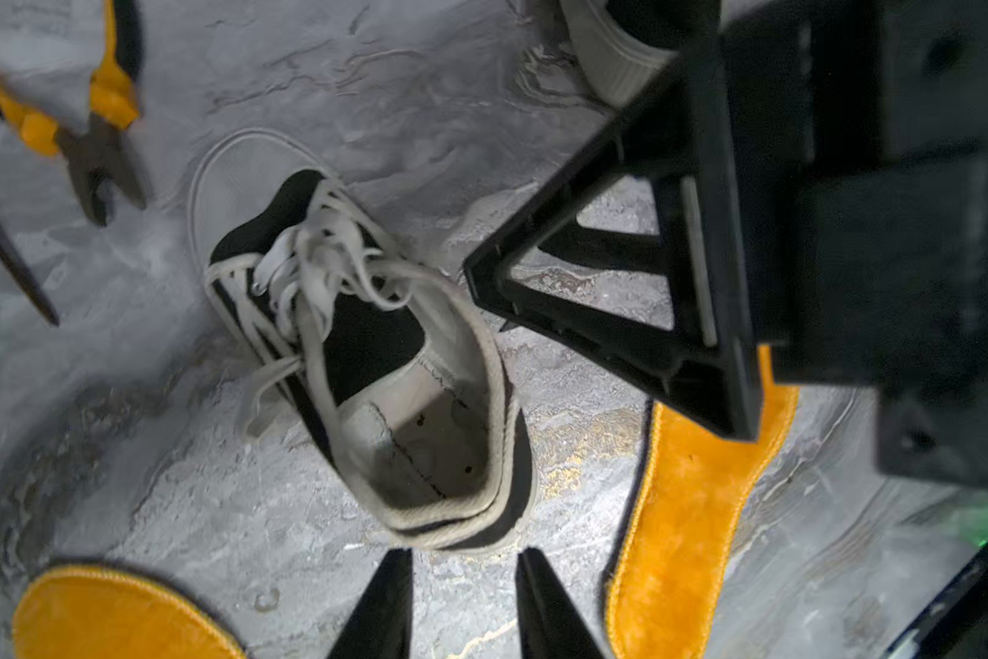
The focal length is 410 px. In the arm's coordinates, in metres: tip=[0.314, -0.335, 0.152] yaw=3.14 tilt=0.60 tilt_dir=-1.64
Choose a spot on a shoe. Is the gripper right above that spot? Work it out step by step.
Shoe: at (364, 334)
Going straight down, the gripper lands at: (458, 501)
Offset right in the image ~ -0.045 m
Offset up in the image ~ 0.068 m
Image right, in the arm's axes = (cos(yaw), sin(yaw)) = (cos(3.14), sin(3.14)) = (-1.000, 0.002)
Image up, in the arm's axes = (-sin(yaw), cos(yaw)) = (-0.002, -1.000)
Move = offset right * image right + offset up * image up = -0.045 * (-1.000, 0.002) + 0.068 * (-0.002, -1.000) = (0.045, -0.068) m
Goal = tip + move = (0.314, -0.335) + (0.045, -0.068) = (0.359, -0.403) m
Distance to move = sqrt(0.045**2 + (-0.068)**2) = 0.082 m
Lined up (within 0.02 m)? 0.082 >= 0.02, so no
